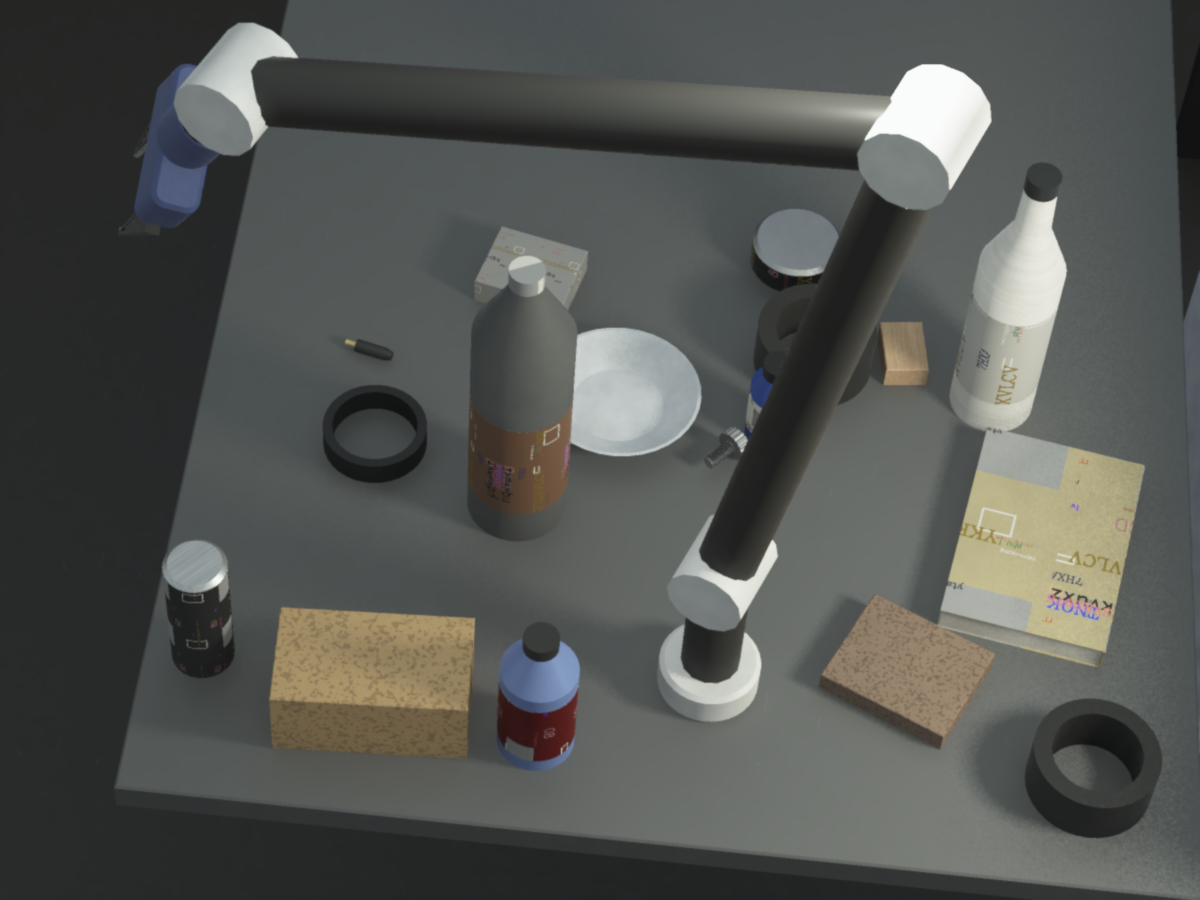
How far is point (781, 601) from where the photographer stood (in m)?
2.638

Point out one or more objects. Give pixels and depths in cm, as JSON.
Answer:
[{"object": "block", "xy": [902, 353], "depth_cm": 278.7}]

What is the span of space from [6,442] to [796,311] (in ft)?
4.302

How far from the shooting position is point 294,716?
97.69 inches

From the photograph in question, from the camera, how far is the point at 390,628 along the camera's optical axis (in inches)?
98.85

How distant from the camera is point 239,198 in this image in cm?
400.3

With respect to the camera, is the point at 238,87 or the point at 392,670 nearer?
the point at 238,87

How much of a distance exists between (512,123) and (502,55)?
969 mm

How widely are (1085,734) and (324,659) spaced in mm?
640

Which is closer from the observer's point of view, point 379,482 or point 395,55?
point 379,482

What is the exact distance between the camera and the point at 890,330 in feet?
9.199

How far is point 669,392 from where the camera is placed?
2.766m

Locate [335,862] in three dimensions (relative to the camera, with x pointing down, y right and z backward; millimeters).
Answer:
(462, -296, -3398)

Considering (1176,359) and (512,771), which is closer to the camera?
(512,771)

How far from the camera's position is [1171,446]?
2766 millimetres

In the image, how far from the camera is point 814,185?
9.655 feet

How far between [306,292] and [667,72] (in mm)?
457

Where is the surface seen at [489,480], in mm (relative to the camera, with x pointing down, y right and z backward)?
(26, -95, -2607)
